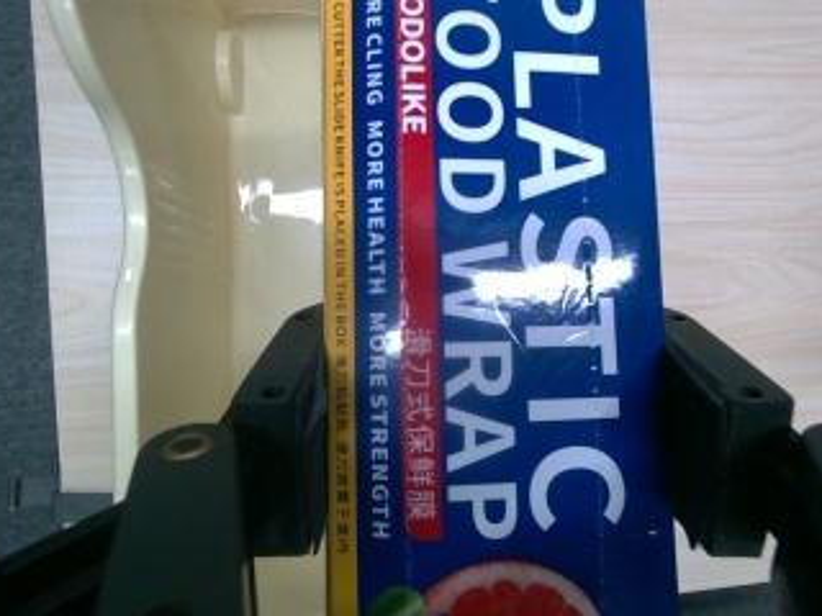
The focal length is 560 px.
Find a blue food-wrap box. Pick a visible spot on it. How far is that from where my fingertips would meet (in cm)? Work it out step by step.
Where the fingertips would meet: pixel (479, 340), depth ≈ 11.2 cm
Blue food-wrap box: pixel (502, 519), depth ≈ 8.4 cm
Ahead = object depth − fingertip depth = 8.4 − 11.2 = -2.8 cm
Right of the fingertips ≈ 0.1 cm
Down from the fingertips ≈ 2.5 cm
Total distance = √(ahead² + right² + down²) = √((-2.8)² + 0.1² + 2.5²) = 3.8 cm
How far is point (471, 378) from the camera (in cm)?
8.7
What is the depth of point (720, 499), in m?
0.075
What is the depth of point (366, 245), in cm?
9.0
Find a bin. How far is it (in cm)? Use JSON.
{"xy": [196, 70], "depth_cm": 31.4}
